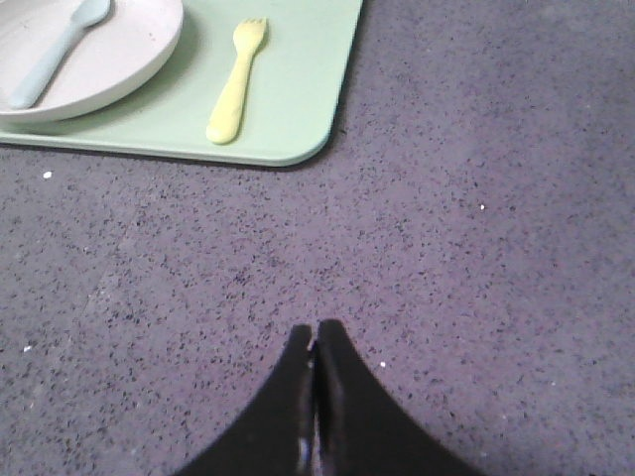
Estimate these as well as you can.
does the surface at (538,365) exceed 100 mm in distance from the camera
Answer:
yes
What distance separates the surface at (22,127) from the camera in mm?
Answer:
368 mm.
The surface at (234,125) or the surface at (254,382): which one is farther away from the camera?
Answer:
It would be the surface at (234,125).
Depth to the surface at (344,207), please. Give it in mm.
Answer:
Depth: 307 mm.
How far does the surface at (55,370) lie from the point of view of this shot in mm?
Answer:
Depth: 258 mm.
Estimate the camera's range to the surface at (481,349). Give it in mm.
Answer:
The depth is 246 mm.
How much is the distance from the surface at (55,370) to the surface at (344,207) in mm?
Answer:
Around 185 mm, point to point.
